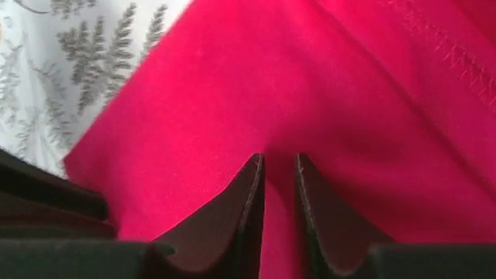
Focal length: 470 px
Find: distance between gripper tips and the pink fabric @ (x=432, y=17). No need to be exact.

Roughly 0.06 m.

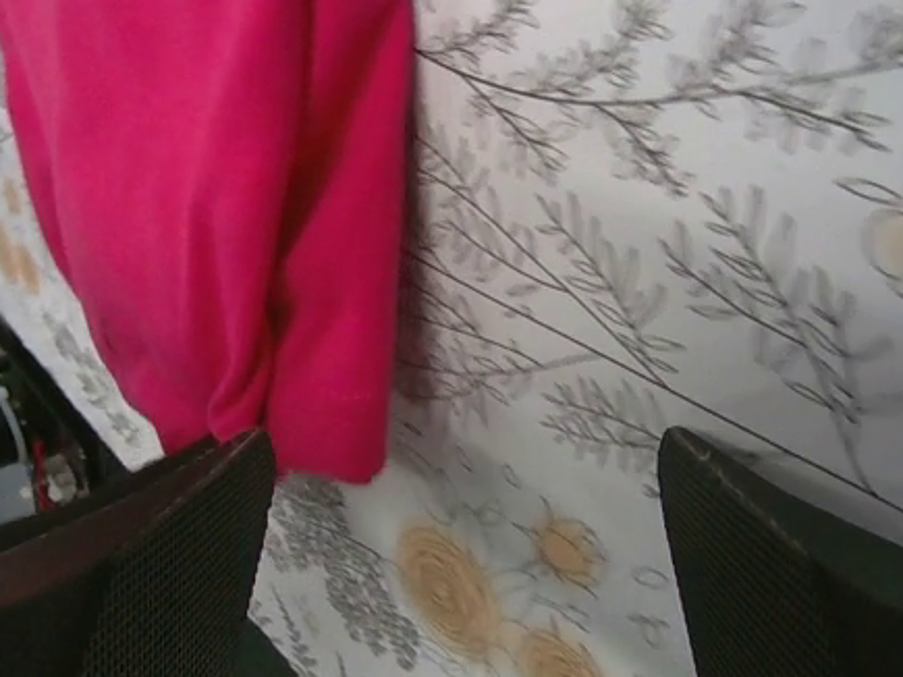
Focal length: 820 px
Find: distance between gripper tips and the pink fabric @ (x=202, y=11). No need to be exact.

Roughly 0.11 m.

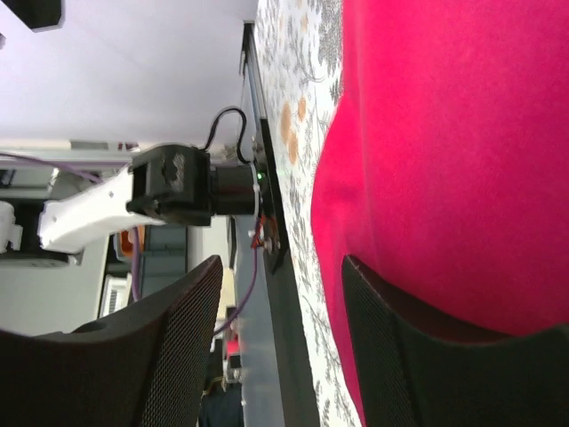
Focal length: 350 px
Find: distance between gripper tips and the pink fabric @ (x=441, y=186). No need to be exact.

Roughly 0.07 m.

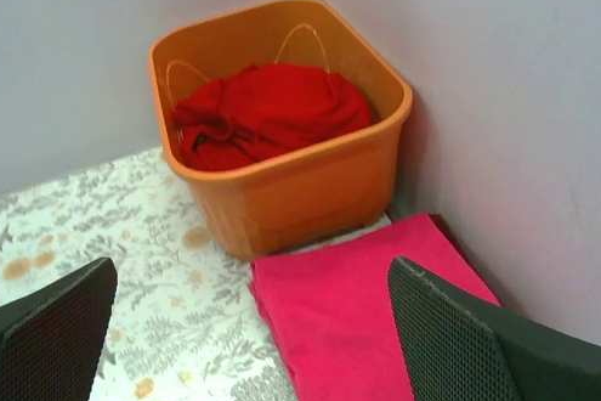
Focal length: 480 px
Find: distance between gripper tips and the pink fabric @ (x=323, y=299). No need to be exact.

Roughly 0.35 m.

